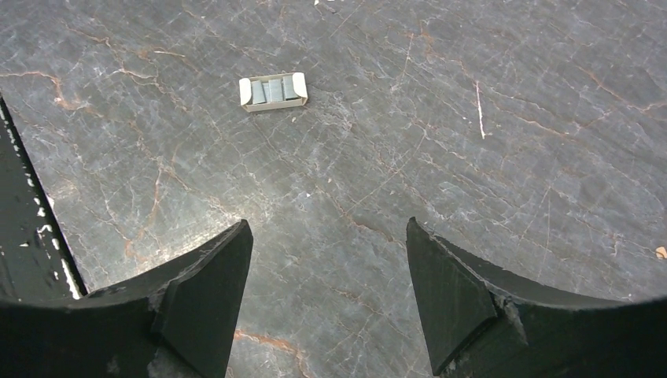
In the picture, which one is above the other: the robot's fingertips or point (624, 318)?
the robot's fingertips

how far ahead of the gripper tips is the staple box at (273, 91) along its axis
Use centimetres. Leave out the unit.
19.8

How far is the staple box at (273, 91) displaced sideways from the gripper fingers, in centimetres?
left by 5.5

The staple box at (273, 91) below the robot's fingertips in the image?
no

